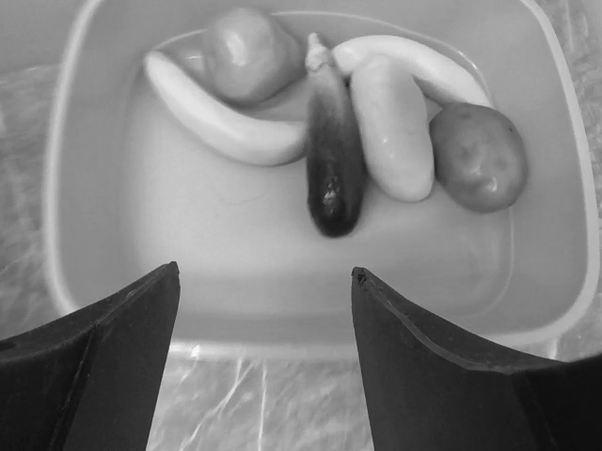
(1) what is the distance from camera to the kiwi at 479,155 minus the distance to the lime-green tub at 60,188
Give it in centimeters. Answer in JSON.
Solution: {"answer_cm": 5.5}
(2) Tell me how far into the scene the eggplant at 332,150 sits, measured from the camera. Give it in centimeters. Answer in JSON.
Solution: {"answer_cm": 30.4}
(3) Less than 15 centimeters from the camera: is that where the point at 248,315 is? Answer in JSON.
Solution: {"answer": false}
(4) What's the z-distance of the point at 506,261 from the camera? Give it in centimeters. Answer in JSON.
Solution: {"answer_cm": 33.6}
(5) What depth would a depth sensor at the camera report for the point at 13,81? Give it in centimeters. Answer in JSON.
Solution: {"answer_cm": 34.6}
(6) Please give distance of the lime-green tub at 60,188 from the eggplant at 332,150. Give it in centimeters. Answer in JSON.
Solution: {"answer_cm": 18.7}
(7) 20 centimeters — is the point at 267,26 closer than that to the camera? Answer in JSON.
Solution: {"answer": false}
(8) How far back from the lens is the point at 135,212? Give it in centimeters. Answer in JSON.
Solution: {"answer_cm": 32.2}
